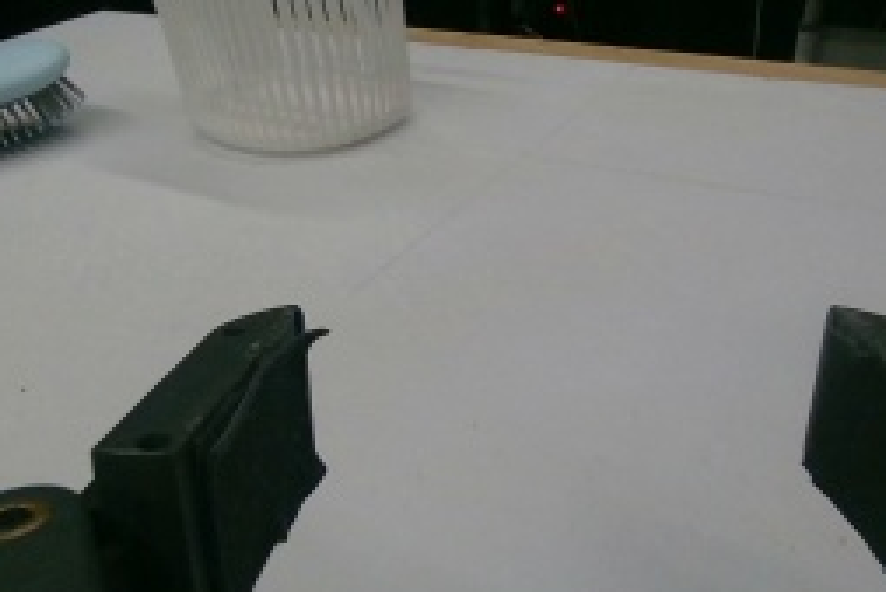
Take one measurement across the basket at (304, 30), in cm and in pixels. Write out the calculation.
True span: about 11.4 cm
Edge pixels: (170, 46), (403, 20)
Span in the image = sqrt((403 - 170)^2 + (46 - 20)^2) = 234 px
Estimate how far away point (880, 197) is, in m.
0.311
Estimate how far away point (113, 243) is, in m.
0.317
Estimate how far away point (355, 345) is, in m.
0.249
